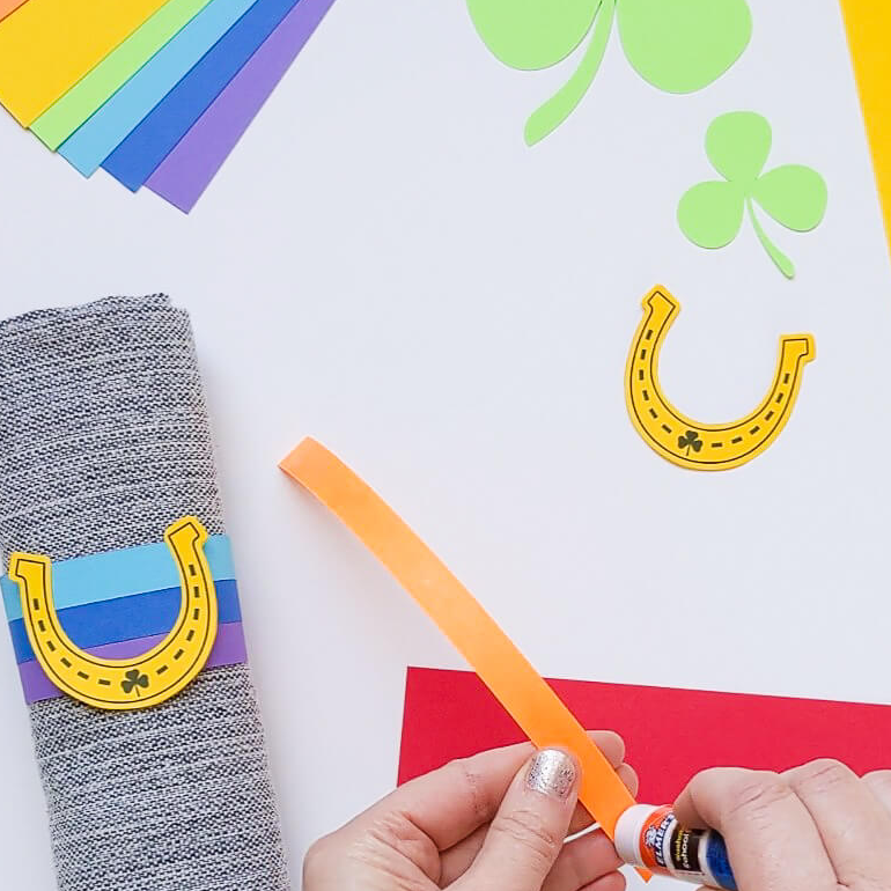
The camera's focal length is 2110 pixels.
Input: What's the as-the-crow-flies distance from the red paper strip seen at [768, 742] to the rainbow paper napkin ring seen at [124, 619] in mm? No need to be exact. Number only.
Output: 221
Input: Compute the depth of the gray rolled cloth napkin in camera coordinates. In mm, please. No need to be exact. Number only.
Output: 668
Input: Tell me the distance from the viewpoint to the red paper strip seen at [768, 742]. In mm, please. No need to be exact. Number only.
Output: 720
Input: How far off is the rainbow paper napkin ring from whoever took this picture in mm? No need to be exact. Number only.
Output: 663
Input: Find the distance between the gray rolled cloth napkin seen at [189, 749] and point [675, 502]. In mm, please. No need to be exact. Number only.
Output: 188
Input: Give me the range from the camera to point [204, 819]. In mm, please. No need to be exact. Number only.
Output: 666
